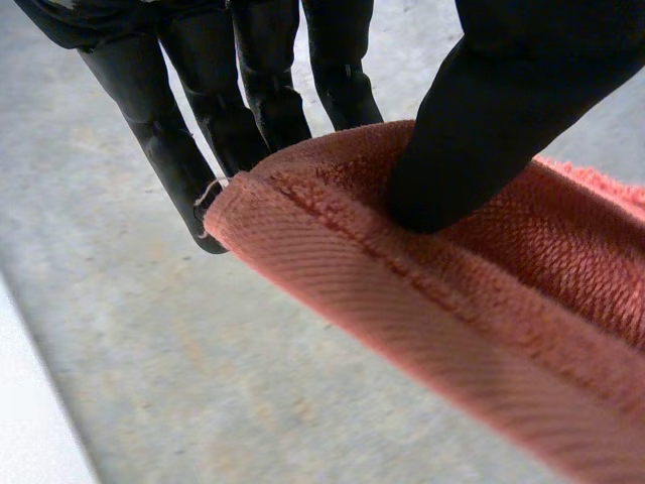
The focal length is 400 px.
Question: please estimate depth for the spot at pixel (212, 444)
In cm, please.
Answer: 62.9 centimeters

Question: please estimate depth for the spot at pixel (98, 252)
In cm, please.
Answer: 73.4 centimeters

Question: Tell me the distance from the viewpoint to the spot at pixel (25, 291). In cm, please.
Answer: 71.2 centimeters

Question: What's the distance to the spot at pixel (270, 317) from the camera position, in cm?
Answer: 69.2 centimeters

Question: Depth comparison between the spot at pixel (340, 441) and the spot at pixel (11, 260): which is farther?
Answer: The spot at pixel (11, 260)

